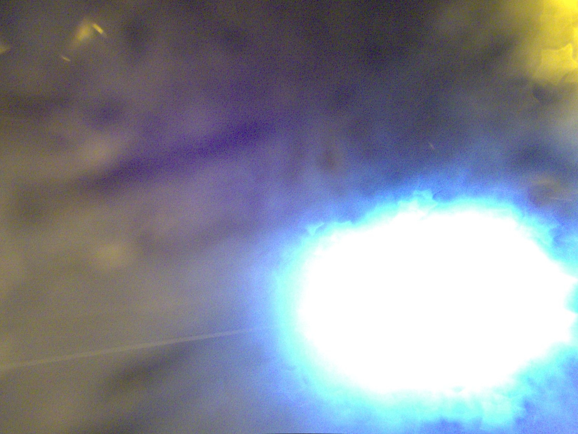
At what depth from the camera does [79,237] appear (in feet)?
17.9

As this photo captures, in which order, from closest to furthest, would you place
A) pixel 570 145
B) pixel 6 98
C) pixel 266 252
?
pixel 6 98 → pixel 266 252 → pixel 570 145

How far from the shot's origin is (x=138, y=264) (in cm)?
579

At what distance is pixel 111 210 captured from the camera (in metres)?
5.69

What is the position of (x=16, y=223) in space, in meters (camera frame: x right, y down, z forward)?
(-3.78, 0.09, 5.15)

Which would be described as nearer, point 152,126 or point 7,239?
point 7,239

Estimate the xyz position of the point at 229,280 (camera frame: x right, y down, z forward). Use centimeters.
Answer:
(-106, 109, 638)

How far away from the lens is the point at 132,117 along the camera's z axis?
576 centimetres

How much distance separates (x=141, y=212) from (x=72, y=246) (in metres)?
1.05

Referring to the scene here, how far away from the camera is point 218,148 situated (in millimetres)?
6447

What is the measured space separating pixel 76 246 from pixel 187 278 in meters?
1.68

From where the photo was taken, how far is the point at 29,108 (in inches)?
203

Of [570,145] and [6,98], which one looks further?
[570,145]

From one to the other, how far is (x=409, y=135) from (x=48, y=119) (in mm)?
7166

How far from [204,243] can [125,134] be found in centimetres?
209

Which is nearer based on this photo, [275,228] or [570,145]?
[275,228]

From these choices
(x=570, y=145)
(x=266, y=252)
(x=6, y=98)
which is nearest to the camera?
(x=6, y=98)

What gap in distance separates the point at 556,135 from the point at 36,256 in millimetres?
14139

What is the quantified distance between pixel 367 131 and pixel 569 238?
4.99 metres

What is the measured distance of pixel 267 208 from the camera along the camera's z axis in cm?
688

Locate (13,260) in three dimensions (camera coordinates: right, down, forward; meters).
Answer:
(-3.77, 0.57, 5.06)

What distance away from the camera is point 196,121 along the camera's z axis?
620 centimetres

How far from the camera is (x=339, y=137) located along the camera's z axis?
762 cm
